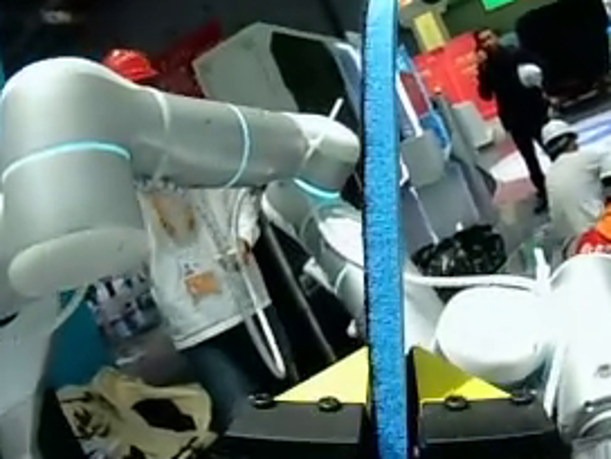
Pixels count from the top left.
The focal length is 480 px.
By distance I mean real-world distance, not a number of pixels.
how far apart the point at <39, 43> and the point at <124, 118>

around 804cm

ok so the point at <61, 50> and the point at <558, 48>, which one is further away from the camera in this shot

the point at <61, 50>

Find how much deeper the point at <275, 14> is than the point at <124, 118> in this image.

around 681cm

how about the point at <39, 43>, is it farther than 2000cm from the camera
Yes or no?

no

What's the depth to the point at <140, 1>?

around 699cm

